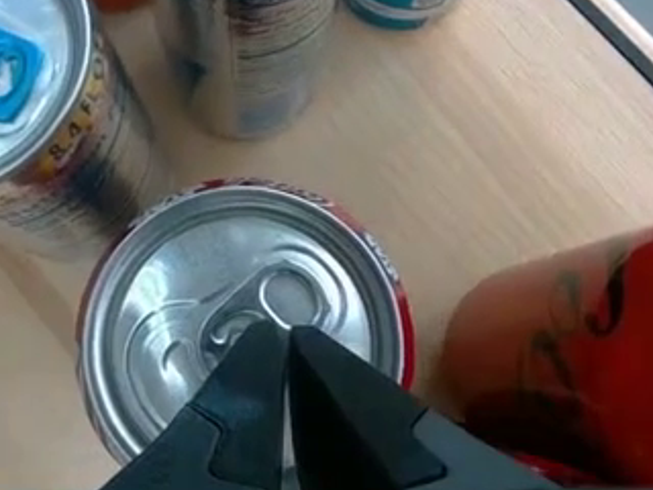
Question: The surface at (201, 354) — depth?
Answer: 11.2 cm.

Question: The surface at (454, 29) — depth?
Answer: 25.7 cm.

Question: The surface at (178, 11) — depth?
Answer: 15.4 cm.

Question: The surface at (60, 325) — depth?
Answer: 27.0 cm.

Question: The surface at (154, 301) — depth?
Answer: 11.4 cm.

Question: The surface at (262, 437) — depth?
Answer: 6.7 cm.

